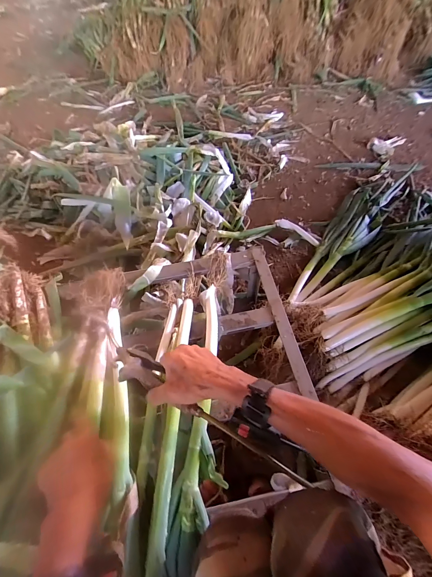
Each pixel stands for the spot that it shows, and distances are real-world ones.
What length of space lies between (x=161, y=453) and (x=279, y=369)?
16.89 inches

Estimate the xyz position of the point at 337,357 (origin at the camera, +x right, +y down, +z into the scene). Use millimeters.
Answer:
(345, 194, 767)

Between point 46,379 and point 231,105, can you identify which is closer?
point 46,379

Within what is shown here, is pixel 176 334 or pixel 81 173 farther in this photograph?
pixel 81 173

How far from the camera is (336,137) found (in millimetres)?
1347

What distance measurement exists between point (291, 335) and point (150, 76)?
1796mm

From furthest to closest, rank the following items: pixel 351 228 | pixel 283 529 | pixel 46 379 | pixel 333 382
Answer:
1. pixel 351 228
2. pixel 333 382
3. pixel 46 379
4. pixel 283 529

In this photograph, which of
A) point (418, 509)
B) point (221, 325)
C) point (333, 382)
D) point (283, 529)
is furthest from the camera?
point (333, 382)

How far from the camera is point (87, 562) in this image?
0.288 m

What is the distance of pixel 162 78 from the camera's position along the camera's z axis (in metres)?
1.618

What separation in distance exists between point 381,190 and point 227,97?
3.275ft

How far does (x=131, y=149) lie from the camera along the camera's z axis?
1058 mm

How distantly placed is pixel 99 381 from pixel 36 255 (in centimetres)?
75.6

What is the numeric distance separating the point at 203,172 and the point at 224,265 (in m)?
0.581

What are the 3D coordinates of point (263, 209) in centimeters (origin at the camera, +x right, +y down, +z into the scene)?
(20.6, -34.1, 116.7)

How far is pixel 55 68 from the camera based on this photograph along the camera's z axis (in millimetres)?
1744

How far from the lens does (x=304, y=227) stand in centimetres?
110.9

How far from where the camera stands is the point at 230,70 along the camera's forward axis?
158.8 cm

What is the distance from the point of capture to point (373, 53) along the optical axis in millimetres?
1502

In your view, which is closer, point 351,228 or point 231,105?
point 351,228

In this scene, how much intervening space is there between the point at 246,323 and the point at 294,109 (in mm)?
1384

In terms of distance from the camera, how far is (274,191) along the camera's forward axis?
119.6 cm

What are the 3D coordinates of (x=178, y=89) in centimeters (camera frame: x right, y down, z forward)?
(-21.5, -114.1, 155.3)
